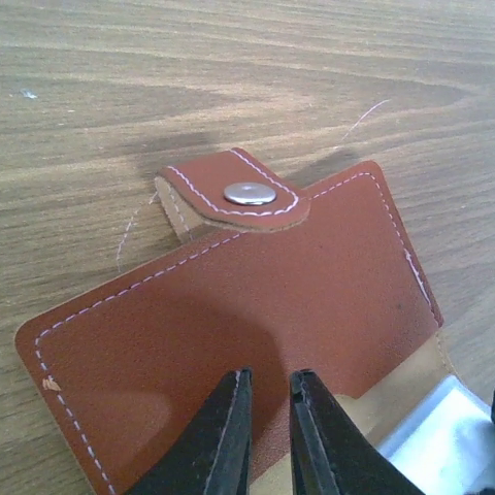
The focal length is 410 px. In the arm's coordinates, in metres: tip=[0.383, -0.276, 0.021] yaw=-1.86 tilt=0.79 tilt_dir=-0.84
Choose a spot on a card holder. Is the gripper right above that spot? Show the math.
Card holder: at (306, 278)
Where the gripper would land: (262, 394)
Error right in the picture ≈ 0.011 m
Error up in the picture ≈ 0.029 m
Picture right, in the arm's axes = (cos(yaw), sin(yaw)) = (cos(-1.86), sin(-1.86)) = (-0.285, -0.958)
Picture up, in the arm's axes = (-sin(yaw), cos(yaw)) = (0.958, -0.285)
Move = error right * picture right + error up * picture up = 0.011 * (-0.285, -0.958) + 0.029 * (0.958, -0.285) = (0.025, -0.019) m
New position = tip + move = (0.383, -0.276) + (0.025, -0.019) = (0.408, -0.295) m
Distance to move = sqrt(0.025^2 + (-0.019)^2) = 0.031 m
Lined up (within 0.02 m)? 0.031 >= 0.02, so no
